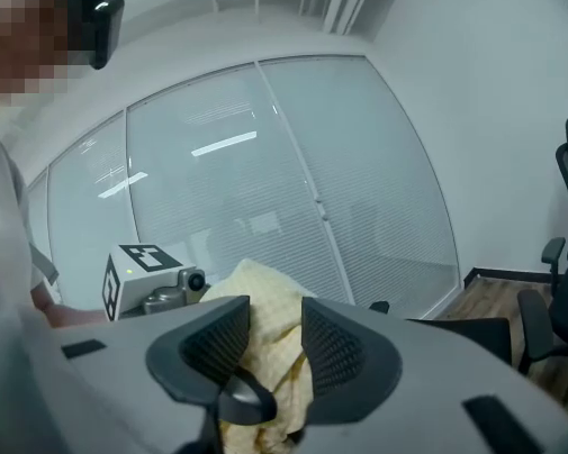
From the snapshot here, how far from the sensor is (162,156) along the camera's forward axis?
0.887 meters

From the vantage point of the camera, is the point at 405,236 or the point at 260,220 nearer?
the point at 260,220

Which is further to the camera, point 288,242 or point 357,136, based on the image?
point 357,136

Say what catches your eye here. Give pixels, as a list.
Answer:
- cloth (255, 282)

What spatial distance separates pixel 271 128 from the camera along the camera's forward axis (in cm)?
97.3

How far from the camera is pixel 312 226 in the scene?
961mm

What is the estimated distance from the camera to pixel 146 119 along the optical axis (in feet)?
2.900

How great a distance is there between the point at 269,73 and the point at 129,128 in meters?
1.138

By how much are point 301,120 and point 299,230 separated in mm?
723

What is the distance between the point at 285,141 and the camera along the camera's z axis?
38.43 inches

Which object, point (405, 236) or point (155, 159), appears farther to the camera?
point (405, 236)

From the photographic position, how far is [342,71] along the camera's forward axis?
1.076 metres

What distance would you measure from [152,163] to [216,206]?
547 mm

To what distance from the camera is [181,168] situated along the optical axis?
89.8 centimetres

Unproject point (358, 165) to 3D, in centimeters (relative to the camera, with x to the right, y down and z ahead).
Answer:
(48.6, -39.5, 102.0)

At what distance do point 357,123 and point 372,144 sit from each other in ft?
0.628

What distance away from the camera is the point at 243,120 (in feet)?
3.143

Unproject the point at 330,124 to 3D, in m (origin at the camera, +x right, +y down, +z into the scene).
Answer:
(0.318, -0.693, 1.020)
